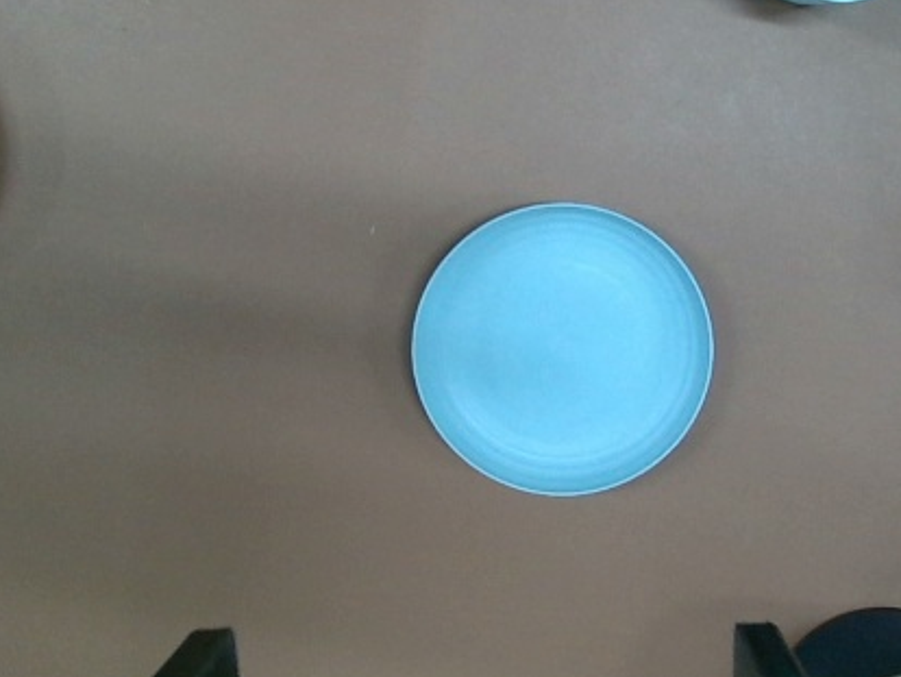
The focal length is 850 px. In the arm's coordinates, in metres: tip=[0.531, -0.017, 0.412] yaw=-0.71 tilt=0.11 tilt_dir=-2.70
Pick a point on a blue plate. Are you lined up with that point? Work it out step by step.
Blue plate: pixel (562, 325)
Where the gripper would land: (550, 285)
Gap right in the image ≈ 0.008 m
Gap up in the image ≈ -0.028 m
Image right, in the arm's axes = (cos(yaw), sin(yaw)) = (cos(-0.71), sin(-0.71)) = (0.758, -0.652)
Image up, in the arm's axes = (-sin(yaw), cos(yaw)) = (0.652, 0.758)
Move = gap right × image right + gap up × image up = 0.008 × (0.758, -0.652) + (-0.028) × (0.652, 0.758) = (-0.012, -0.026) m
Goal = tip + move = (0.531, -0.017) + (-0.012, -0.026) = (0.519, -0.043) m
Length of the move = √((-0.012)² + (-0.026)²) = 0.029 m
Lined up (within 0.02 m)? 0.029 ≥ 0.02, so no
